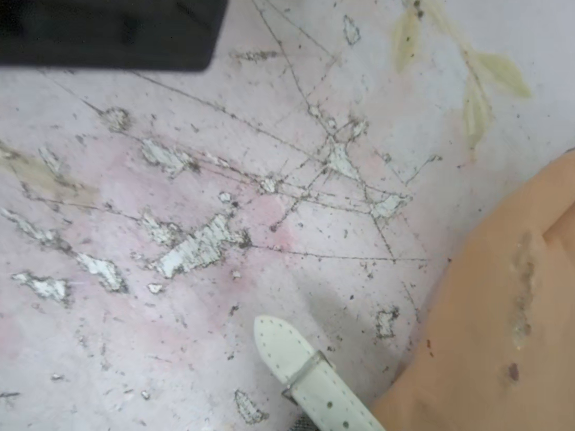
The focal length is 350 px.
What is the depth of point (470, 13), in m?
0.151
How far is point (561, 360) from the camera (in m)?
0.114
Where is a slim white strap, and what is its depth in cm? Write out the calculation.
Location: (300, 366)
Opposite edges: (315, 424), (353, 393)
Size in the image = sqrt((353 - 315)^2 + (424 - 393)^2) = 49 px
Actual size ≈ 1.4 cm
Depth = focal length * actual size / size in the image = 350 * 1.4 / 49 = 10.0 cm
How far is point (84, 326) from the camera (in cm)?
12.7
